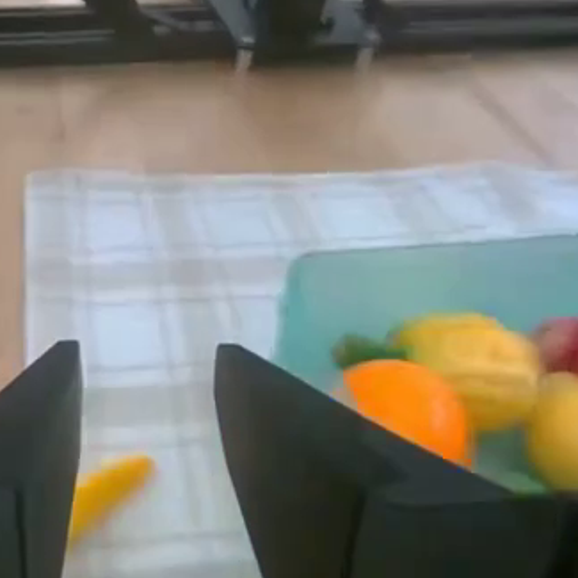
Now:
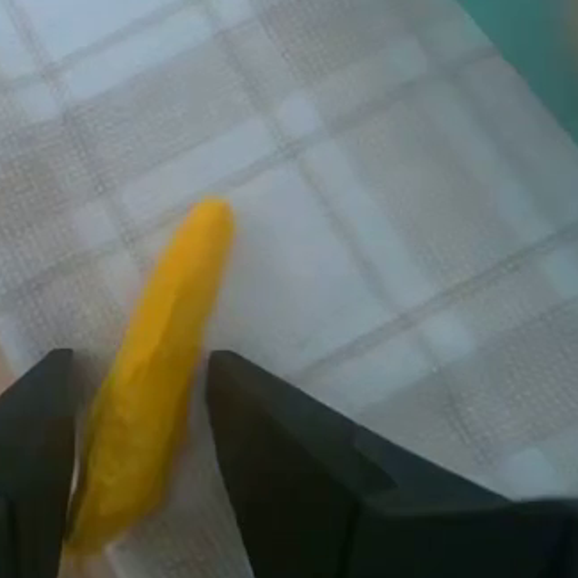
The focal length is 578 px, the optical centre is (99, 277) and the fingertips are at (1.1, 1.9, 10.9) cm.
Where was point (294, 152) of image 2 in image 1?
[182, 445]
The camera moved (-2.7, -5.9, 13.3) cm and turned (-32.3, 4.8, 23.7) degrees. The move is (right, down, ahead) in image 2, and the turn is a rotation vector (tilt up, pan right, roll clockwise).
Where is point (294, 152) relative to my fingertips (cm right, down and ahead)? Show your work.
In image 1: (182, 445)
Lens distortion: small
With the camera's turn undone = (182, 445) rotated by (32.3, -4.8, -23.7) degrees = (126, 81)
Shift in x = 126 - 294 = -168 px
Pixels from centre = 126 - 99 = 27 px
Depth = (focal length * move right - pixels from centre * move ahead) / shift = (578 * (-2.7) - 27 * 13.3) / (-168) = (-1560.6 - 359.1) / (-168) = -1919.7 / (-168) = 11.4 cm
Right of the camera = (x - centre x) * depth / focal length = (294 - 99) * 11.4 / 578 = 3.8 cm
Down from the camera = (y - centre y) * depth / focal length = (152 - 277) * 11.4 / 578 = -2.5 cm
From the fingertips = (right, down, depth) - fingertips = (3.8, -2.5, 11.4) - (1.1, 1.9, 10.9) = (2.7, -4.4, 0.5) cm
Between the fingers? no
